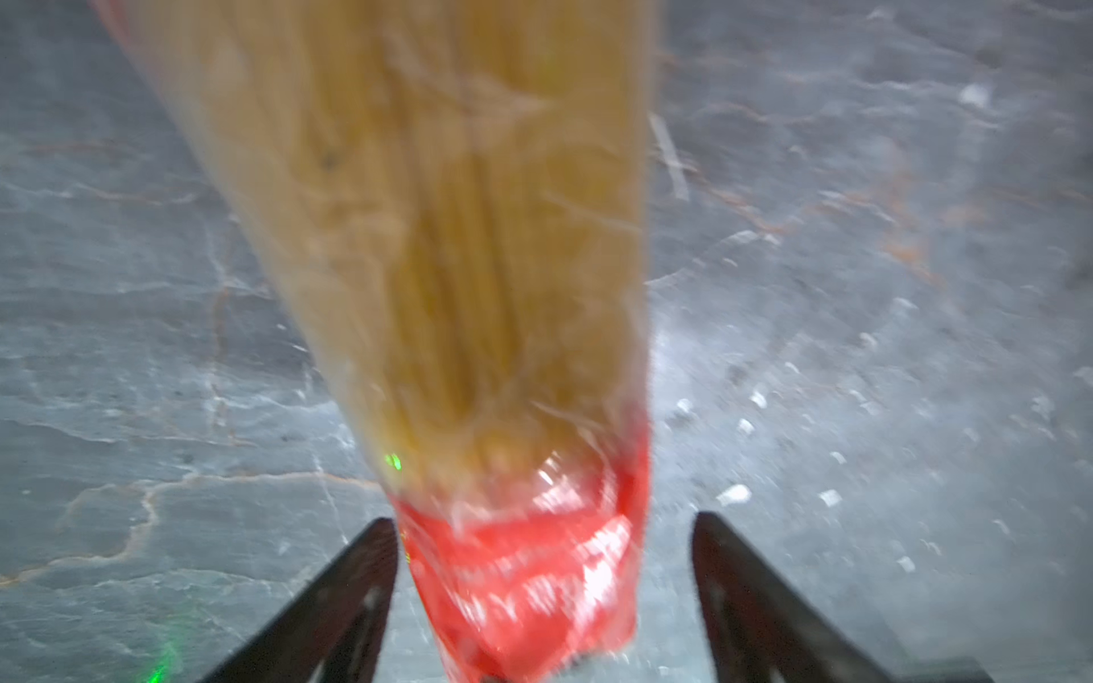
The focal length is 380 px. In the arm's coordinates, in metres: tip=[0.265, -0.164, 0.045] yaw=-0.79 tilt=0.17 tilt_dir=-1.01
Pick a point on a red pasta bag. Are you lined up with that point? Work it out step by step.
Red pasta bag: at (520, 578)
Where the gripper would land: (543, 545)
Gap right in the picture ~ -0.006 m
Gap up in the picture ~ -0.004 m
Picture right, in the arm's axes = (cos(yaw), sin(yaw)) = (cos(-0.79), sin(-0.79)) = (0.704, -0.710)
Picture up, in the arm's axes = (-sin(yaw), cos(yaw)) = (0.710, 0.704)
Move = gap right * picture right + gap up * picture up = -0.006 * (0.704, -0.710) + (-0.004) * (0.710, 0.704) = (-0.007, 0.001) m
New position = tip + move = (0.265, -0.164) + (-0.007, 0.001) = (0.258, -0.163) m
Distance to move = sqrt((-0.007)**2 + 0.001**2) = 0.007 m
Lined up (within 0.02 m)? 0.007 < 0.02, so yes
